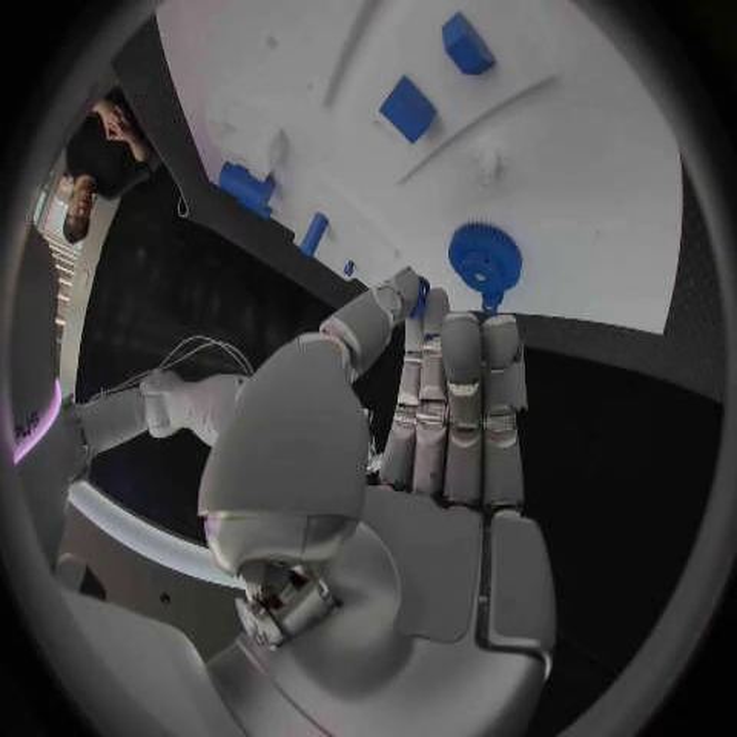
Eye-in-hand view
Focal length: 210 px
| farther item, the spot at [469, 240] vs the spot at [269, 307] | the spot at [269, 307] |
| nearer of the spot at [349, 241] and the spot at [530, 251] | the spot at [530, 251] |
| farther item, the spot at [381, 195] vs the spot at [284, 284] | the spot at [284, 284] |
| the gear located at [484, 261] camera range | 13.1 cm |
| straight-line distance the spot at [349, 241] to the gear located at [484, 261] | 15.8 cm |
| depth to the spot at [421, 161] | 10.2 cm |
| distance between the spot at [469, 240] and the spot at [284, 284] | 61.4 cm |
